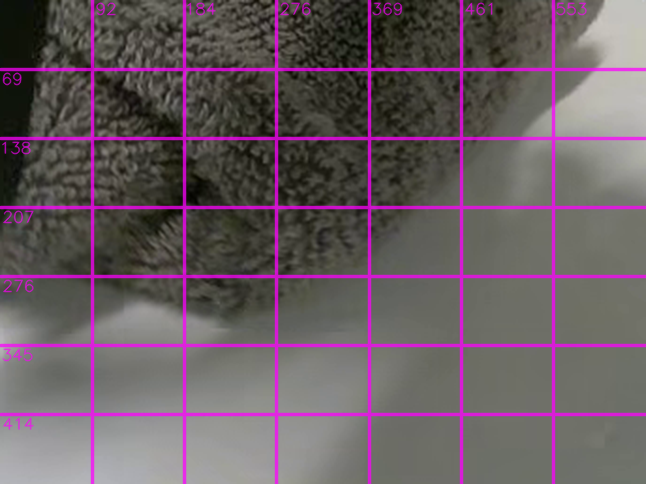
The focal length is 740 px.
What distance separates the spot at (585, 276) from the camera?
about 15.4 centimeters
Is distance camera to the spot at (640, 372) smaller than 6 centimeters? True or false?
false
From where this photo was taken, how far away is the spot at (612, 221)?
about 17.1 centimeters
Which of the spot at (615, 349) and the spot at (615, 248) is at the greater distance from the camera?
the spot at (615, 248)
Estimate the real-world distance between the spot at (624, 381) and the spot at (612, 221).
about 5.5 centimeters
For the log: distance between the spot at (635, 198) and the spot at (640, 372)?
about 6.7 centimeters
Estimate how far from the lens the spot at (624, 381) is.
about 12.7 centimeters
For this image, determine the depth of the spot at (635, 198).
about 18.2 centimeters
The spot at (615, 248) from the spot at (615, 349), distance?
about 3.5 centimeters
